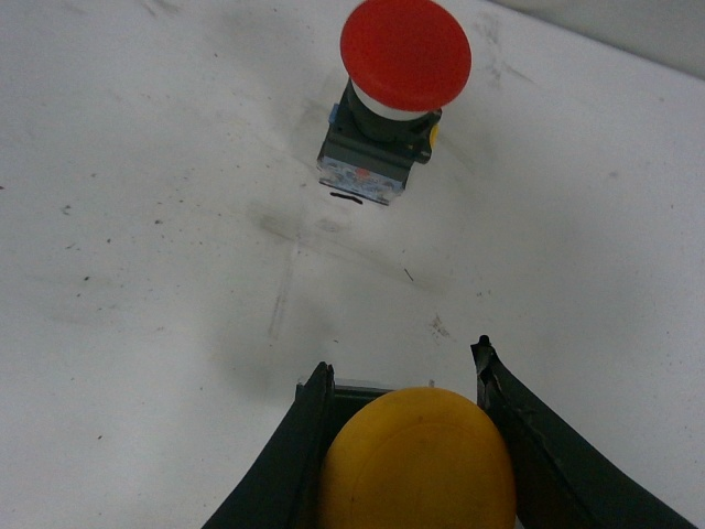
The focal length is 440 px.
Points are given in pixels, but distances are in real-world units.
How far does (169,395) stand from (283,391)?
0.042 meters

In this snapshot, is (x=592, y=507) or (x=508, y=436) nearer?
(x=592, y=507)

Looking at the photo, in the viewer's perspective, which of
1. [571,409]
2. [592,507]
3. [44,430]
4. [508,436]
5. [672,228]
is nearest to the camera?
[592,507]

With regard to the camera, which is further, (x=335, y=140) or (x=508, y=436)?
(x=335, y=140)

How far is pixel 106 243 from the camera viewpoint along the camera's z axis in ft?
0.554

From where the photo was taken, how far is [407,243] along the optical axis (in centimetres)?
18.9

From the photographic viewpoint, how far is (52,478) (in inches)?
5.81

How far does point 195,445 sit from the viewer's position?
157 millimetres

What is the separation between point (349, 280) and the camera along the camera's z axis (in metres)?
0.181

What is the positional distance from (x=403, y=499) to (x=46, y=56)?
0.716ft

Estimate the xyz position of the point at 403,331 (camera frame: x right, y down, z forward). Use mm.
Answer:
(21, 25, 180)

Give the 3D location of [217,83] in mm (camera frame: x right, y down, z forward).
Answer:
(-60, -82, 192)

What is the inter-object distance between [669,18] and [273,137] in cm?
19.7

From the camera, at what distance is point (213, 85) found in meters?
0.192

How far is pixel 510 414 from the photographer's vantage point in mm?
83

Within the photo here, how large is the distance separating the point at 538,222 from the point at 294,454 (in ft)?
0.560

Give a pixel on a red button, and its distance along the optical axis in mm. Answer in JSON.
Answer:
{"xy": [404, 56], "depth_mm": 121}

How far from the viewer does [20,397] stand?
0.152 meters
